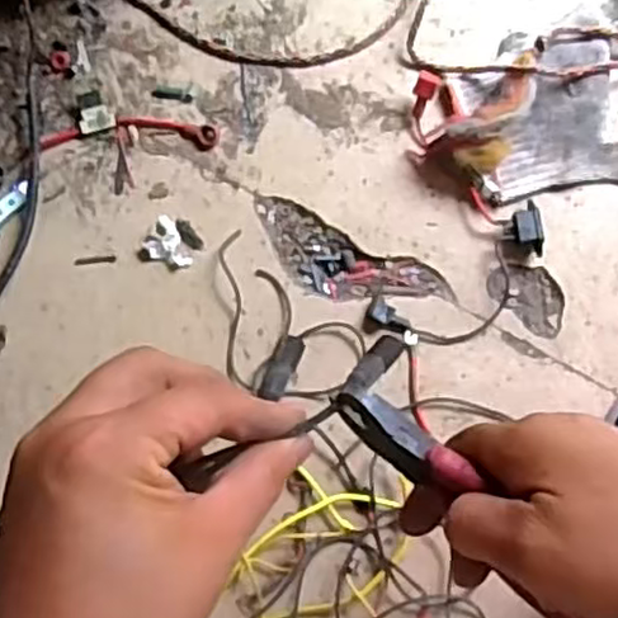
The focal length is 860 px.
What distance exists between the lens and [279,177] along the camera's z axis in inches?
27.86

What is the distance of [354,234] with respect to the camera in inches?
27.75

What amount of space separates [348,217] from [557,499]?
1.550ft

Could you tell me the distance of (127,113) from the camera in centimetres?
71.1

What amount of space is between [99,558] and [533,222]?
0.519 m

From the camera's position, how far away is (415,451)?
29.9 cm

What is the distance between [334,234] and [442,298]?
0.338 feet

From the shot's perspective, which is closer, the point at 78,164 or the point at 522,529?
the point at 522,529

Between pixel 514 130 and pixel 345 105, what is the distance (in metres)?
0.139

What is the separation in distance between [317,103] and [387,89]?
5.9cm

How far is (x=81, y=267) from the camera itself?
0.694m

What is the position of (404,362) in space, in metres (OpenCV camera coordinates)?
(0.078, 0.044, 0.690)

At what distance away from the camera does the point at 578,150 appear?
0.704 metres

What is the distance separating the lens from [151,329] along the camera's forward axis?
27.20 inches

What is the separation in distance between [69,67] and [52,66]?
13 millimetres

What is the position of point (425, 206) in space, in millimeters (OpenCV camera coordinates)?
(97, -83, 708)

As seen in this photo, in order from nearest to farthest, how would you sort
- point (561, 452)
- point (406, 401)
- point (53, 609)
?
point (53, 609) → point (561, 452) → point (406, 401)

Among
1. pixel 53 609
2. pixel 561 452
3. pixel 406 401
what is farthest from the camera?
pixel 406 401

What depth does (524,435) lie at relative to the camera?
0.279 metres

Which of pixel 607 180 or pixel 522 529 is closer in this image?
pixel 522 529

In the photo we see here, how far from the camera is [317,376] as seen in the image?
0.690m

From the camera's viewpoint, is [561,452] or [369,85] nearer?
[561,452]

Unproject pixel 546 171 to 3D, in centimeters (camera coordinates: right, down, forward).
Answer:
(19.6, -11.1, 70.4)
